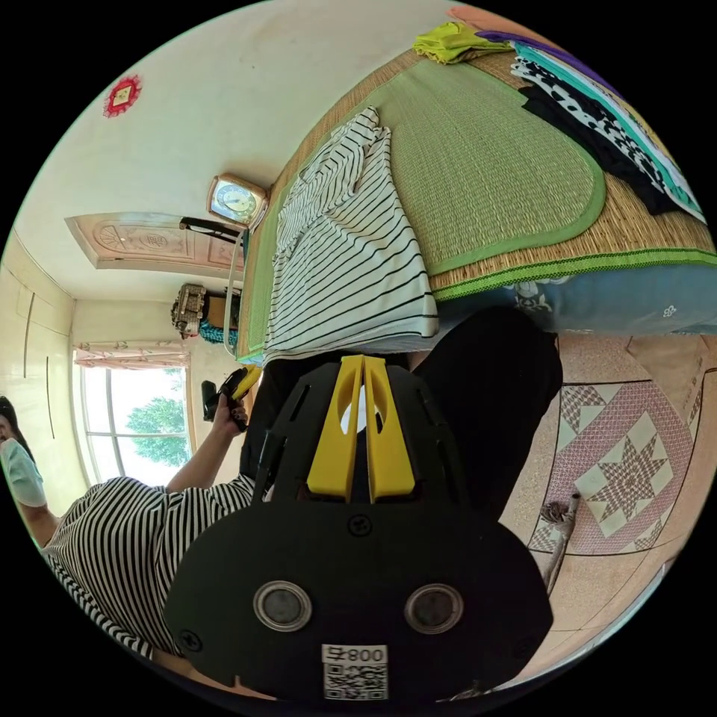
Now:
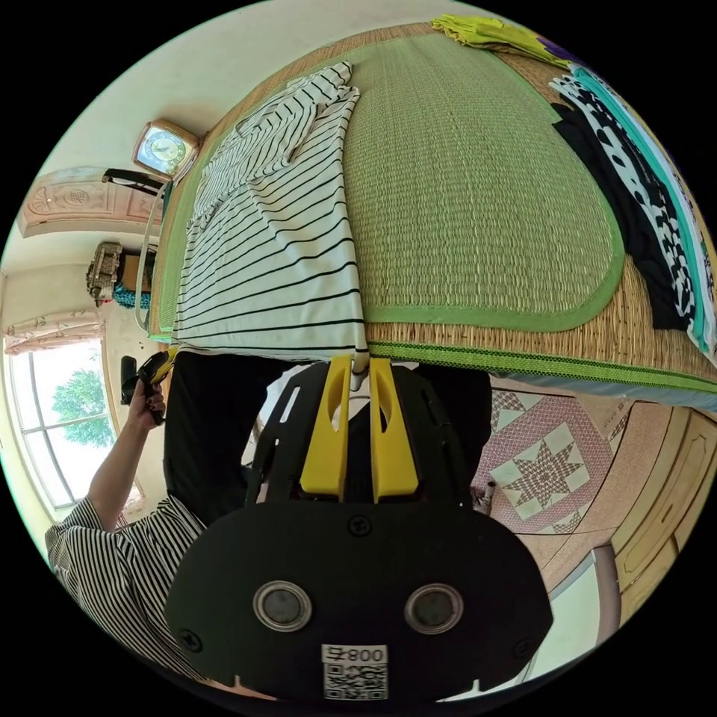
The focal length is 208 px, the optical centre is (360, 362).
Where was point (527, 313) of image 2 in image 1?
[541, 233]
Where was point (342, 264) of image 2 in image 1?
[406, 243]
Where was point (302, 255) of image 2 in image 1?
[376, 248]
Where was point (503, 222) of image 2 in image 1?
[507, 185]
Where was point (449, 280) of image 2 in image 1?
[481, 230]
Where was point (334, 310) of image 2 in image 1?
[405, 276]
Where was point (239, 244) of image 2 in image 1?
[324, 258]
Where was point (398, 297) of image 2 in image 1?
[449, 253]
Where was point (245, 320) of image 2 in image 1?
[334, 308]
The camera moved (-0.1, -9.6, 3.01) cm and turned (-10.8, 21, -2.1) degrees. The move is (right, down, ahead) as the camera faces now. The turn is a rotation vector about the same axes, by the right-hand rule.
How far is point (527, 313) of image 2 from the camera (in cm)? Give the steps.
Same point in image 1: (541, 233)
Lens distortion: too large to triangulate
Depth ≈ 11.0 cm
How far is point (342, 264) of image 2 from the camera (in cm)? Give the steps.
Same point in image 1: (406, 243)
Lens distortion: too large to triangulate
Depth ≈ 16.6 cm
